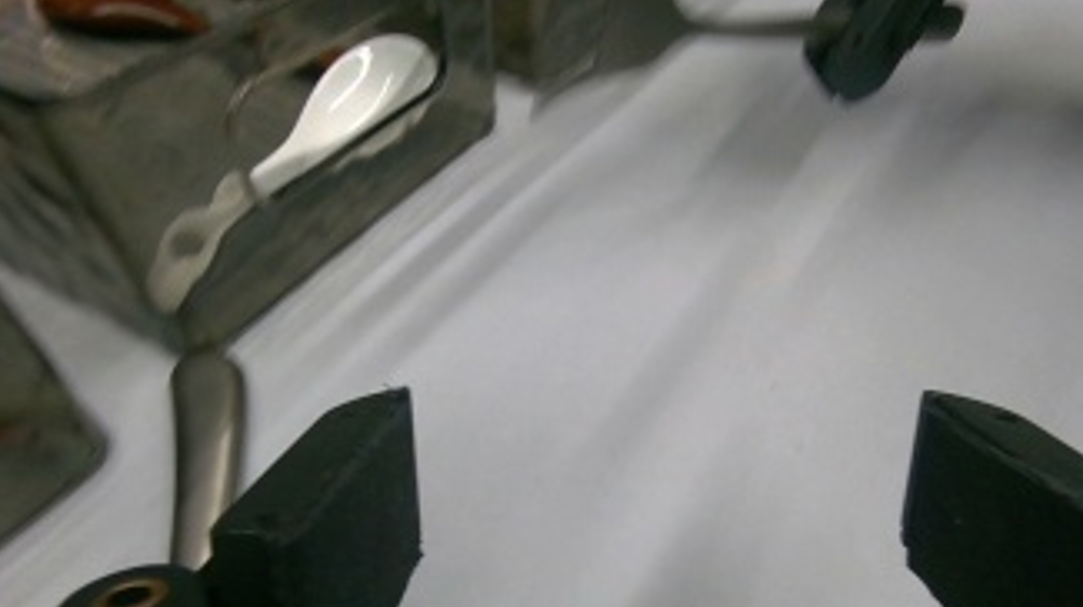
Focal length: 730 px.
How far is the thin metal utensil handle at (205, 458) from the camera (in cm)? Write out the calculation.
True span ≈ 1.4 cm
Endpoints: (178, 458), (238, 458)
Span in pixels = 238 - 178 = 60 px
Distance = focal length × true span / span in pixels = 730 × 1.4 / 60 = 17.0 cm
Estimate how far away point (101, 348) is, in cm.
19.8
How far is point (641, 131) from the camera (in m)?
0.286
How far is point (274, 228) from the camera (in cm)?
19.9
